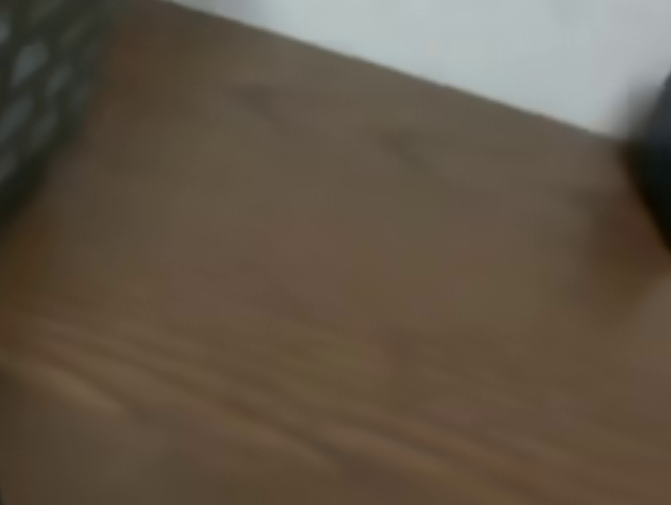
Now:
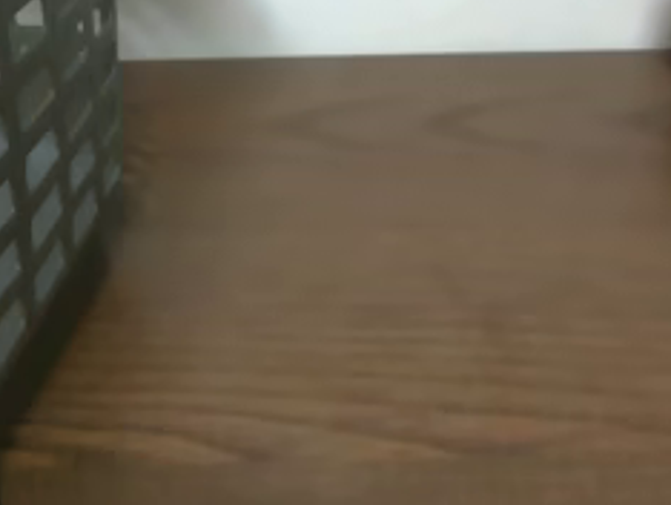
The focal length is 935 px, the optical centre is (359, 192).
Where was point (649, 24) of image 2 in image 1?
[612, 112]
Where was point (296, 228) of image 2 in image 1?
[235, 201]
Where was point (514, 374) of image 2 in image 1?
[413, 405]
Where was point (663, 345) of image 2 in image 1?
[555, 418]
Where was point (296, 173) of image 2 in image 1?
[247, 148]
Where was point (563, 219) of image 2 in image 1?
[489, 271]
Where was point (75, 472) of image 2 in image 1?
out of view
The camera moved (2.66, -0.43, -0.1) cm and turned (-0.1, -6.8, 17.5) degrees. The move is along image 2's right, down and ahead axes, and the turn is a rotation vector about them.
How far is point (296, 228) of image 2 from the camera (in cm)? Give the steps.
In image 1: (235, 201)
Lens distortion: small
With the camera's turn undone = (235, 201) rotated by (0.1, 6.8, -17.5) degrees = (353, 219)
Parallax in x = 353 - 296 = 57 px
Pixels from centre = 353 - 359 = -6 px
Depth = (focal length × move right - pixels from centre × move ahead) / parallax = (935 × 2.66 - (-6) × (-0.1)) / 57 = (2487.1 - 0.6) / 57 = 2486.5 / 57 = 43.6 cm
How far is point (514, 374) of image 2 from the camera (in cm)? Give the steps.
In image 1: (413, 405)
Lens distortion: small
With the camera's turn undone = (413, 405) rotated by (0.1, 6.8, -17.5) degrees = (587, 364)
Parallax in x = 587 - 514 = 73 px
Pixels from centre = 587 - 359 = 228 px
Depth = (focal length × move right - pixels from centre × move ahead) / parallax = (935 × 2.66 - 228 × (-0.1)) / 73 = (2487.1 - (-22.8)) / 73 = 2509.9 / 73 = 34.4 cm
